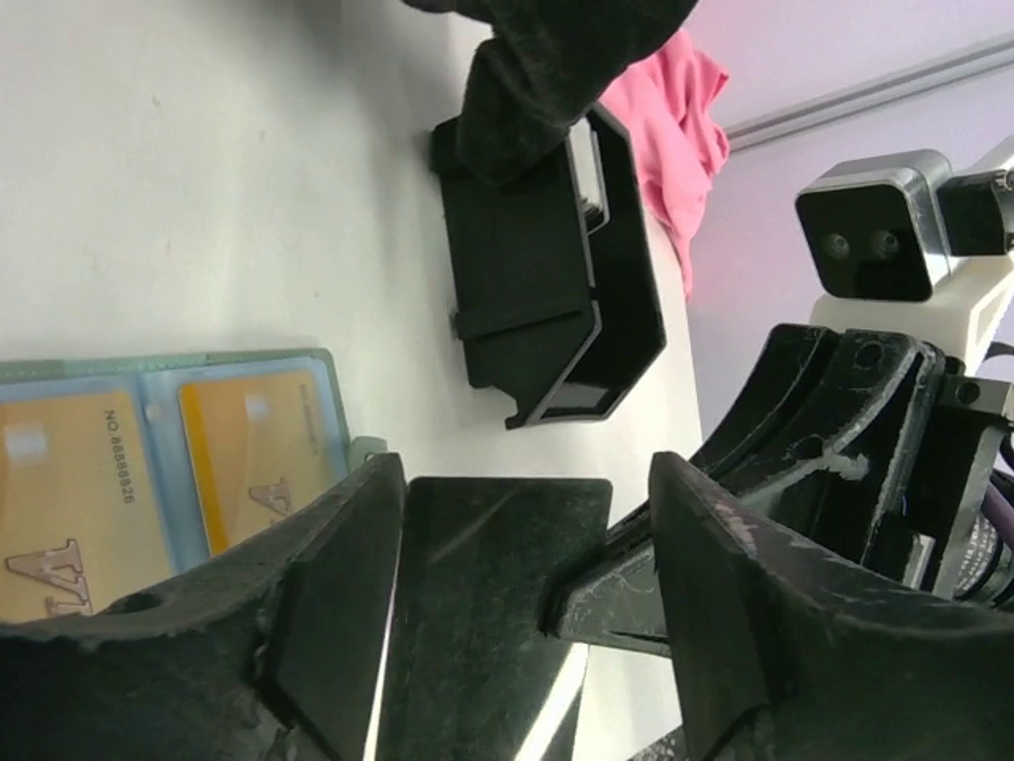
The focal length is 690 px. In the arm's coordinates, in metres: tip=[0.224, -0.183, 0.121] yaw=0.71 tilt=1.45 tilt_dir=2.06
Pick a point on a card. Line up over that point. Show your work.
Card: pixel (18, 479)
Going straight down, the gripper lands at: (465, 478)
Gap right in the picture ≈ -0.050 m
Gap up in the picture ≈ 0.001 m
Picture right, in the arm's axes = (cos(yaw), sin(yaw)) = (cos(0.71), sin(0.71)) = (0.758, 0.652)
Picture up, in the arm's axes = (-sin(yaw), cos(yaw)) = (-0.652, 0.758)
Move = gap right × picture right + gap up × picture up = -0.050 × (0.758, 0.652) + 0.001 × (-0.652, 0.758) = (-0.039, -0.032) m
New position = tip + move = (0.224, -0.183) + (-0.039, -0.032) = (0.185, -0.215) m
Distance to move = √((-0.039)² + (-0.032)²) = 0.050 m
Lined up already (within 0.02 m)? 0.050 ≥ 0.02, so no
